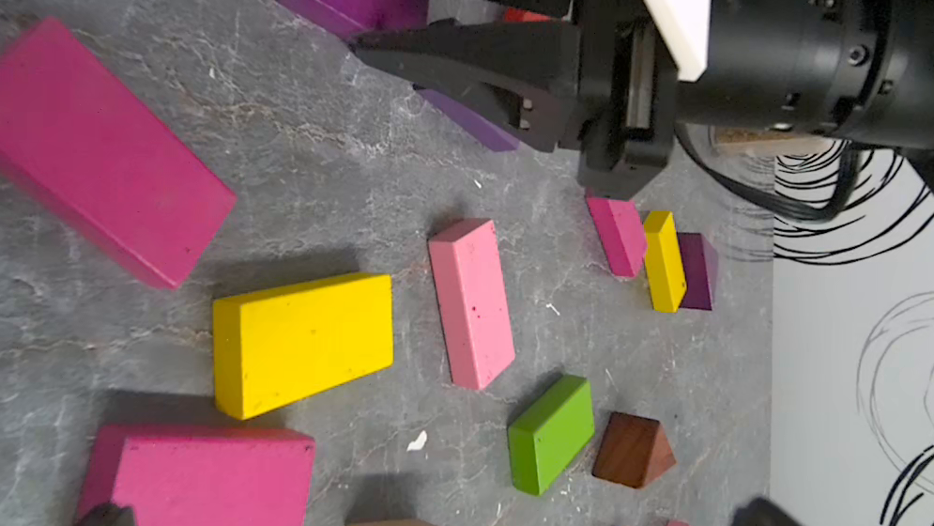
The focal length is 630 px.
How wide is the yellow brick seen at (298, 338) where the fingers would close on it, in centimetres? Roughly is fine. ~3 centimetres
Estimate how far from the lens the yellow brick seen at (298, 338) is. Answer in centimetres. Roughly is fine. ~19 centimetres
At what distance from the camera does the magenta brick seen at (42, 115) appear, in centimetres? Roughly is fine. ~13 centimetres
